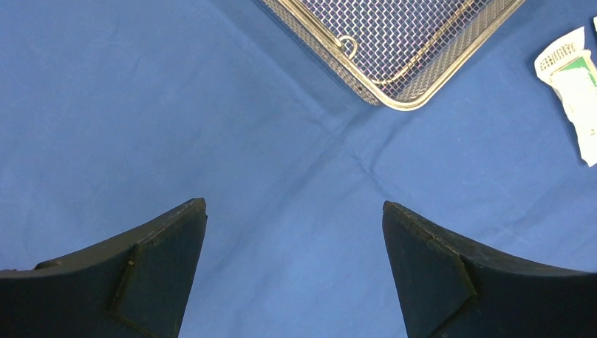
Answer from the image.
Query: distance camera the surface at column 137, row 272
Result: 3.4 inches.
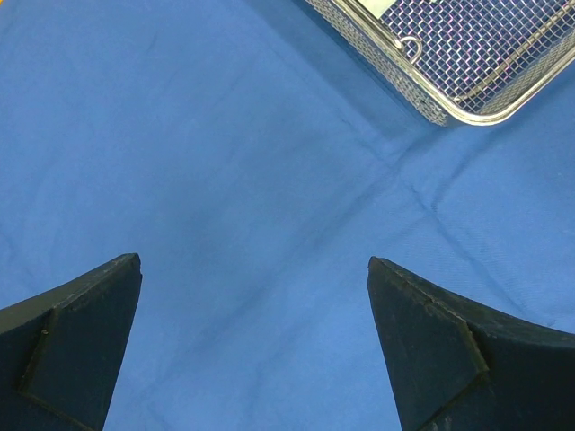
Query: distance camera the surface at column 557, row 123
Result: 11.8 inches.
